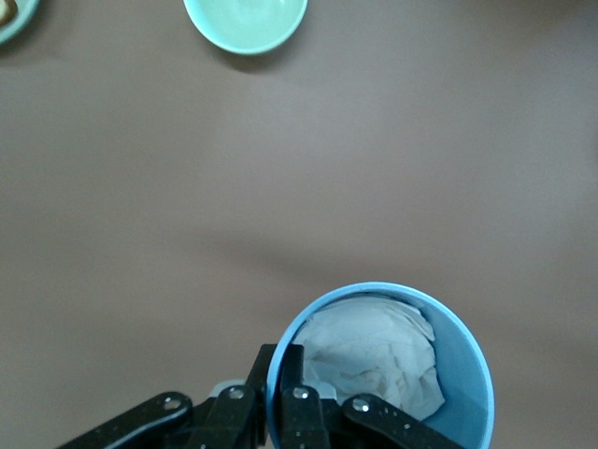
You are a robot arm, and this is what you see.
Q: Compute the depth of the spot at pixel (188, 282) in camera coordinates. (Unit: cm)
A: 48.7
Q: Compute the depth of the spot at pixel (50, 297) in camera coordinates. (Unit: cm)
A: 48.9
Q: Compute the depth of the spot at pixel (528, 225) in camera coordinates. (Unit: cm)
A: 48.0
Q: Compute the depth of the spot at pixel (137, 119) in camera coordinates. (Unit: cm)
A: 45.4
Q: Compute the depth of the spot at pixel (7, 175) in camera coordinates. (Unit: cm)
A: 46.3
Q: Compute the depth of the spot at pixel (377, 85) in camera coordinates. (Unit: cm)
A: 45.1
